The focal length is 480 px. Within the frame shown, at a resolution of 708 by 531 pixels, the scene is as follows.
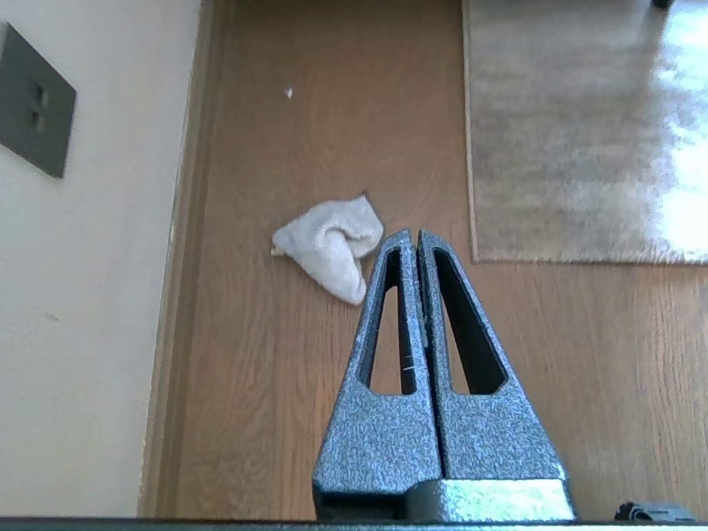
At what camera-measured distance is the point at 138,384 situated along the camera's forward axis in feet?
1.85

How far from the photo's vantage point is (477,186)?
724 mm

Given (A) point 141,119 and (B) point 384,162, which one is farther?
(B) point 384,162

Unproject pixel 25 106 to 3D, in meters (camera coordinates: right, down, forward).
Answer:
(-0.242, -0.117, 0.364)

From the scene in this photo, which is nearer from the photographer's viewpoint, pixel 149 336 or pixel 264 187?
pixel 149 336

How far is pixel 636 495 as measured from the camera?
0.62 m

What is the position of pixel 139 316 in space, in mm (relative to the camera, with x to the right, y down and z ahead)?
(-248, 59, 565)

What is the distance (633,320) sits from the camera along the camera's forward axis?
67.5 cm

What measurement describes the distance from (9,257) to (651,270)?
76.5 centimetres

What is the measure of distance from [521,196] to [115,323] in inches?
22.25

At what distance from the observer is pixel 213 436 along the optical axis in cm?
64.9

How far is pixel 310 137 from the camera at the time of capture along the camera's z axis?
0.76 m

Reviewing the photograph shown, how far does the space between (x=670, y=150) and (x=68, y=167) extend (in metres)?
0.80

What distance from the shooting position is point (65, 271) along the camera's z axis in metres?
0.42

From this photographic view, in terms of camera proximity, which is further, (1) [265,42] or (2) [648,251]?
(1) [265,42]

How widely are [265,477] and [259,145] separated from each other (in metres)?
0.48

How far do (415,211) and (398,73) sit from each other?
0.776ft

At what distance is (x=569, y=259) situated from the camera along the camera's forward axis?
0.69 meters

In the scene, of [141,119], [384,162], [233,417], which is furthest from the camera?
[384,162]

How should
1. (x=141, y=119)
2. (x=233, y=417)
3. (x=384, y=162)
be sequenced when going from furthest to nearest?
(x=384, y=162) → (x=233, y=417) → (x=141, y=119)

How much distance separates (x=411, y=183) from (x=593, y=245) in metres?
0.28

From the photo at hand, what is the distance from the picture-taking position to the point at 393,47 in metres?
0.79

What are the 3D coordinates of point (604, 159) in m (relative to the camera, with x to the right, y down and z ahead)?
(0.385, -0.163, 0.727)
